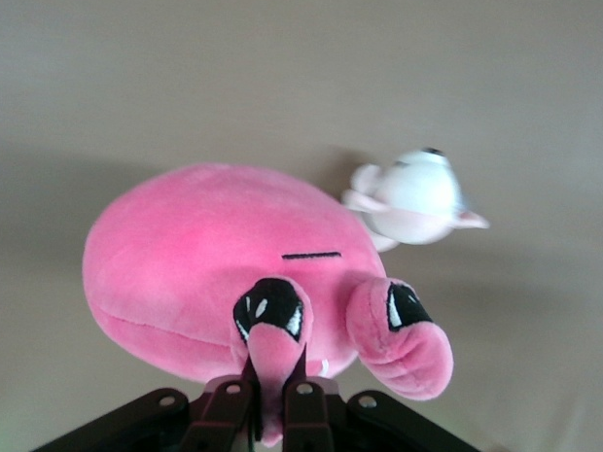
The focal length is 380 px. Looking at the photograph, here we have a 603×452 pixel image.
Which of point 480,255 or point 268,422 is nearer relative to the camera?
point 268,422

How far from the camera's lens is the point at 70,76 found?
448 mm

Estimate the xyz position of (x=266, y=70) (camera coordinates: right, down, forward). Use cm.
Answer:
(-4.6, -20.2, 49.1)

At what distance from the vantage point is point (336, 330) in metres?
0.199

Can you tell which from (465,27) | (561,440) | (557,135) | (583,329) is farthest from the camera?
(561,440)

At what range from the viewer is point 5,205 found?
0.467 metres

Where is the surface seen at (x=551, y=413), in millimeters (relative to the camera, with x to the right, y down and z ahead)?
(507, 380, 749)

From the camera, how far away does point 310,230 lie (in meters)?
0.203

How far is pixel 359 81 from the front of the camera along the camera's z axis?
0.520 m

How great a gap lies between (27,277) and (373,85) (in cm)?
53.4

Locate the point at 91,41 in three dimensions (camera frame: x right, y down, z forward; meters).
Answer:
(-0.247, -0.218, 0.444)

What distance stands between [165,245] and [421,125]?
0.468 metres

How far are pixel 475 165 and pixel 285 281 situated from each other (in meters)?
0.524

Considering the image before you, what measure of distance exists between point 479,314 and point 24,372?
28.26 inches

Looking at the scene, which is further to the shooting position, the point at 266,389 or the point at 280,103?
the point at 280,103

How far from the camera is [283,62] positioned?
0.493 metres

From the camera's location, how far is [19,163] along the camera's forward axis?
0.459 metres

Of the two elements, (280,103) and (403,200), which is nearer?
(403,200)

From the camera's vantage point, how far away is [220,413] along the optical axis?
0.343 feet

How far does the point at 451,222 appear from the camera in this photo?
42.5cm

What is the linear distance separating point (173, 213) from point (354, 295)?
103mm

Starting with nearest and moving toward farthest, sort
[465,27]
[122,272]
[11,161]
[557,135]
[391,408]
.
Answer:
[391,408], [122,272], [11,161], [465,27], [557,135]

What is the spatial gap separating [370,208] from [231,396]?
0.331m
